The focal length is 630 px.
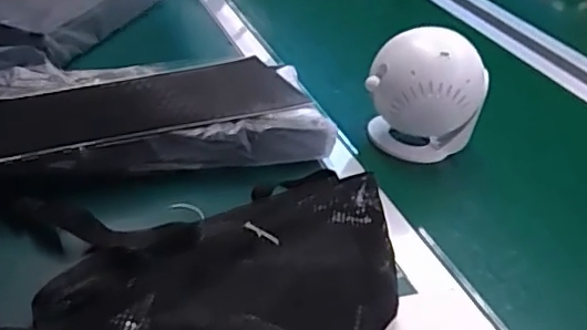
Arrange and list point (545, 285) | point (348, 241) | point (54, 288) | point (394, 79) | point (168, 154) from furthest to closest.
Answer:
point (545, 285) > point (394, 79) > point (168, 154) > point (348, 241) > point (54, 288)

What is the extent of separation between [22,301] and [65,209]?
101 mm

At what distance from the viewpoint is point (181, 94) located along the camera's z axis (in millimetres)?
661

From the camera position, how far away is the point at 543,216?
3.241 feet

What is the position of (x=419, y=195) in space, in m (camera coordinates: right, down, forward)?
(0.139, 0.034, 0.724)

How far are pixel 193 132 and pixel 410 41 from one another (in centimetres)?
25.0

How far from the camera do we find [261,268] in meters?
0.440

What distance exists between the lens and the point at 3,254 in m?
0.467

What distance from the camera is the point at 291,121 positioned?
2.051ft

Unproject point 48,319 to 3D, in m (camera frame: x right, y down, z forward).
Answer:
(-0.164, 0.104, 0.410)

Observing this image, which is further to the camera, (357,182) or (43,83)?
(43,83)

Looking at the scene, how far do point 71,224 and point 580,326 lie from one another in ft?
2.453

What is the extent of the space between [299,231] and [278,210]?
0.022 meters

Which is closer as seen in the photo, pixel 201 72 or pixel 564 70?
pixel 201 72

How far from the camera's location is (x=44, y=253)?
48.6 cm

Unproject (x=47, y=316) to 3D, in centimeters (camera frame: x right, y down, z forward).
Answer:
(-16.6, 10.2, 41.2)

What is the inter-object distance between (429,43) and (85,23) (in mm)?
419

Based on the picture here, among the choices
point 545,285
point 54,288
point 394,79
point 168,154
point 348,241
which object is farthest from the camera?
point 545,285

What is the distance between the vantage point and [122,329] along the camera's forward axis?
1.293 feet

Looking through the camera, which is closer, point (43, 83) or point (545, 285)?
point (43, 83)

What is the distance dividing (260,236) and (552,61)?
2.409ft

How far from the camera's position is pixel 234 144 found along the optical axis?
596 millimetres

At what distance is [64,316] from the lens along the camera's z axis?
0.411 m
